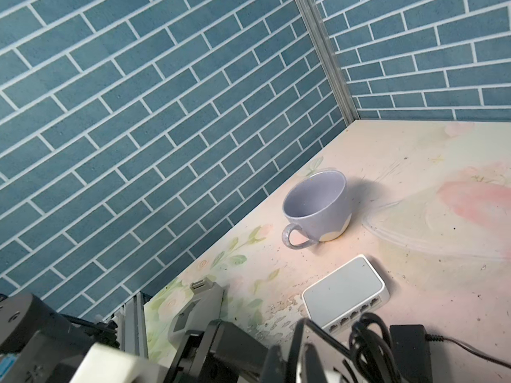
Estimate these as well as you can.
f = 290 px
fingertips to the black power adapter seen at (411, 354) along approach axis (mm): 122
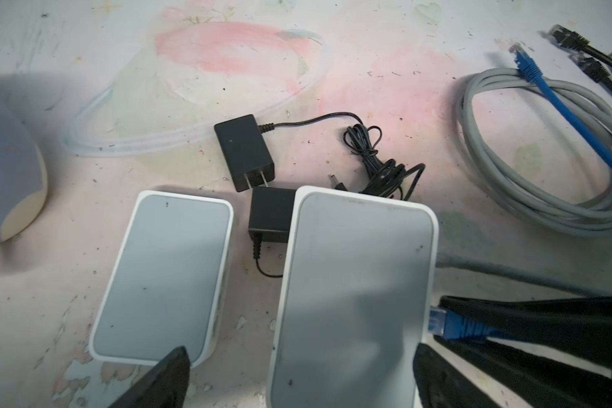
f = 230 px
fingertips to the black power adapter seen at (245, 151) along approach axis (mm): 127
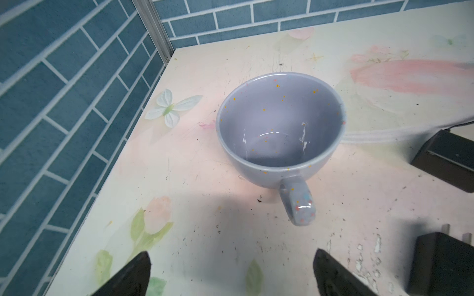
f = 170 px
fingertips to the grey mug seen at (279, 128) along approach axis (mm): 157
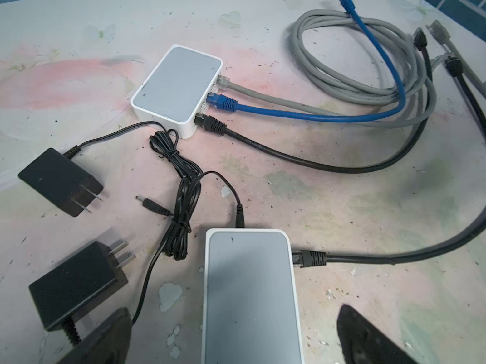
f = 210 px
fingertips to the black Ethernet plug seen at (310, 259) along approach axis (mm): 75
